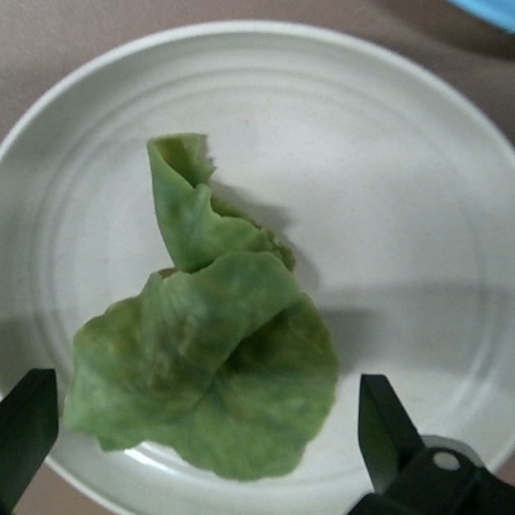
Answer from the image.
Say right or left: which way should the beige plate seen at column 408, row 225 move to be centred horizontally in this photo? Return JSON.
=> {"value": "left"}
Is the beige plate seen at column 408, row 225 found to the left or right of the lettuce seen at column 211, row 346 in this wrist-cam image? Return JSON.
=> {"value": "right"}
If someone slid the beige plate seen at column 408, row 225 over to the lettuce seen at column 211, row 346, would it travel up or down in the frame? Return JSON.
=> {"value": "down"}
